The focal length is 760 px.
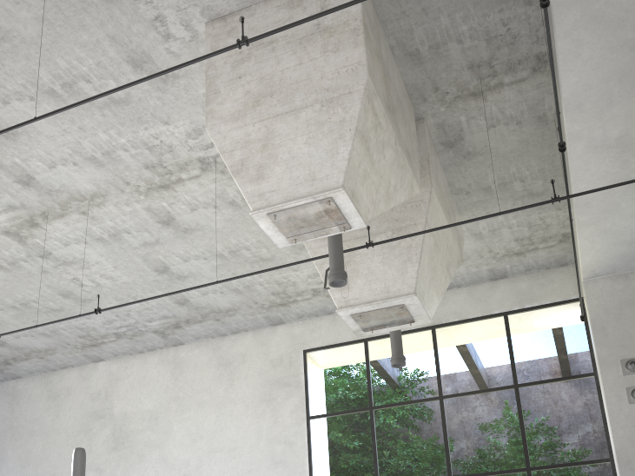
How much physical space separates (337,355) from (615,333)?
17129 millimetres

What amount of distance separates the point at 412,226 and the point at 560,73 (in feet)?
8.48

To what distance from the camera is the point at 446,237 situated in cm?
1193

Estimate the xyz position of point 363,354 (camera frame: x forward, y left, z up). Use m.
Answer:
(30.30, -1.85, -4.62)

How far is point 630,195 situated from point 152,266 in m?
8.48

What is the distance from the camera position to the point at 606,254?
14036mm

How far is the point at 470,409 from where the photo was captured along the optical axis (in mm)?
32808

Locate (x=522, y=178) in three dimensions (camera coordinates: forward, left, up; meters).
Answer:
(13.16, -3.34, 0.93)

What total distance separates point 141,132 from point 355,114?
432cm

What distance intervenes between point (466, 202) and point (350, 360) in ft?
57.9

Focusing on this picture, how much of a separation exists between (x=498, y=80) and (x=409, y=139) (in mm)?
1641

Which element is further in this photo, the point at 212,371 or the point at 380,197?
the point at 212,371

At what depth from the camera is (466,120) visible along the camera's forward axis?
11.8 metres

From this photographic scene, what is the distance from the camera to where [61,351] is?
721 inches

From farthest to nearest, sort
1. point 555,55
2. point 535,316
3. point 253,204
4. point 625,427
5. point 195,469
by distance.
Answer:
point 535,316, point 195,469, point 625,427, point 555,55, point 253,204

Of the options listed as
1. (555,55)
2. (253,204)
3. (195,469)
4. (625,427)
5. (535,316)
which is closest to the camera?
(253,204)

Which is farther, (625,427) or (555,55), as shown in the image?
(625,427)

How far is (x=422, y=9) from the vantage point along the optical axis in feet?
32.6

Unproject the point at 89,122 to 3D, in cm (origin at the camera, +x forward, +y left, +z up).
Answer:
(1118, 327, 163)

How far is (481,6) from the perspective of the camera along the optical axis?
32.7 feet

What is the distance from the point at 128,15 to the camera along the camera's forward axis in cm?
962

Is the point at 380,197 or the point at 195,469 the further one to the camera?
the point at 195,469

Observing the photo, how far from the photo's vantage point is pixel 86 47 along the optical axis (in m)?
9.99
